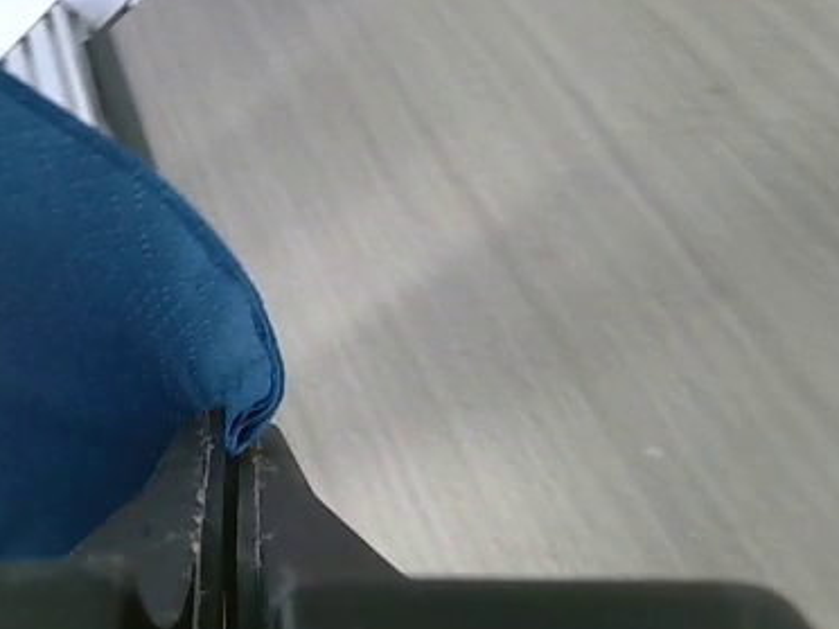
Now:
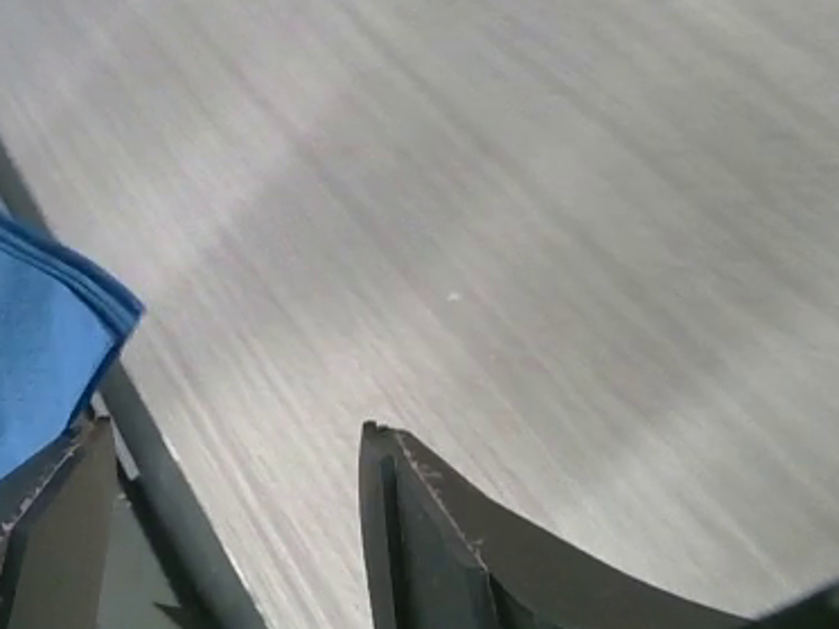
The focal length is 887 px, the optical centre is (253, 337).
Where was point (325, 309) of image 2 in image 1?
[492, 427]
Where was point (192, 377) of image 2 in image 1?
[321, 462]
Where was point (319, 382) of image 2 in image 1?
[470, 506]
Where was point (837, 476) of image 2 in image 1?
out of view
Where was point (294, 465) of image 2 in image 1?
hidden
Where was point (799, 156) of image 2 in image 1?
out of view
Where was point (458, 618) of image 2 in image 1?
on the gripper
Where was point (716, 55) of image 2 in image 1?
out of view
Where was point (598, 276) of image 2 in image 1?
out of view
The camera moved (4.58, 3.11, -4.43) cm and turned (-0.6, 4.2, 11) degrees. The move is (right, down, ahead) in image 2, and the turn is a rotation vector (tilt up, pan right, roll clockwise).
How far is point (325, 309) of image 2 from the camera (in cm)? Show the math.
In image 1: (492, 427)
Lens distortion: small
With the camera's turn undone = (492, 427) rotated by (0.6, -4.2, -11) degrees = (435, 376)
Disparity in x = 435 - 325 = 110 px
Pixels from centre = 435 - 253 = 182 px
Depth = (focal length * move right - pixels from centre * move ahead) / disparity = (887 * 4.58 - 182 * (-4.43)) / 110 = (4062.46 - (-806.26)) / 110 = 4868.72 / 110 = 44.3 cm
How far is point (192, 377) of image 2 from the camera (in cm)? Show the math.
In image 1: (321, 462)
Lens distortion: small
With the camera's turn undone = (321, 462) rotated by (0.6, -4.2, -11) degrees = (278, 443)
Disparity in x = 278 - 192 = 86 px
Pixels from centre = 278 - 253 = 25 px
Depth = (focal length * move right - pixels from centre * move ahead) / disparity = (887 * 4.58 - 25 * (-4.43)) / 86 = (4062.46 - (-110.75)) / 86 = 4173.21 / 86 = 48.5 cm
